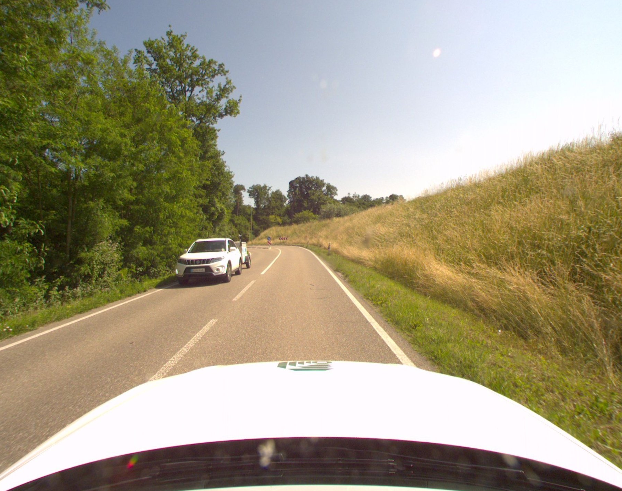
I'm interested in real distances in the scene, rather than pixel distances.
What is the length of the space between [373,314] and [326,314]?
896 millimetres

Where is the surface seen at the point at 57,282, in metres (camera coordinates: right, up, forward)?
(-8.72, -1.26, 11.20)

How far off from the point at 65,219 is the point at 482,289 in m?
15.6

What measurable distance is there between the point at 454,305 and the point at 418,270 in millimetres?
2907

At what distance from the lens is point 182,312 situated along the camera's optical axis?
271 inches

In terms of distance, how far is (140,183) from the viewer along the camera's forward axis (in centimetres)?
1674

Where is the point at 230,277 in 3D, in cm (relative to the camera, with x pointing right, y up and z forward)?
(-302, -115, 1233)

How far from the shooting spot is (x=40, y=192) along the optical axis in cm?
1182

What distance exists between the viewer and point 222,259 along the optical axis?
11975mm

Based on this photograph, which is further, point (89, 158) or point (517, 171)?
point (517, 171)

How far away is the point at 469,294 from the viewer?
7.45 metres

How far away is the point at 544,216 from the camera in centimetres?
863

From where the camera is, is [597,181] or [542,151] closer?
[597,181]

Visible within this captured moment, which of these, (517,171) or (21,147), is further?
(517,171)

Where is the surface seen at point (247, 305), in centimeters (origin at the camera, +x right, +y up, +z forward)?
(-145, -132, 752)

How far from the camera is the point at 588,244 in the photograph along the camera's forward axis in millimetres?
6600

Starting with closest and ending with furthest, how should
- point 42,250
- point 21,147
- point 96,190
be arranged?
point 42,250, point 21,147, point 96,190

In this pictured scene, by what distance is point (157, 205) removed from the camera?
1651 centimetres

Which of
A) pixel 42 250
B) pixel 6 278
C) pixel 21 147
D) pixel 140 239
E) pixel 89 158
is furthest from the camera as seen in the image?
pixel 140 239

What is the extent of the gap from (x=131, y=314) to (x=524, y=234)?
9.19 meters

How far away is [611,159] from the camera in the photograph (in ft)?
32.7

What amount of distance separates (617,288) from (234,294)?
24.9ft

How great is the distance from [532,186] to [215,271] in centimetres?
1148
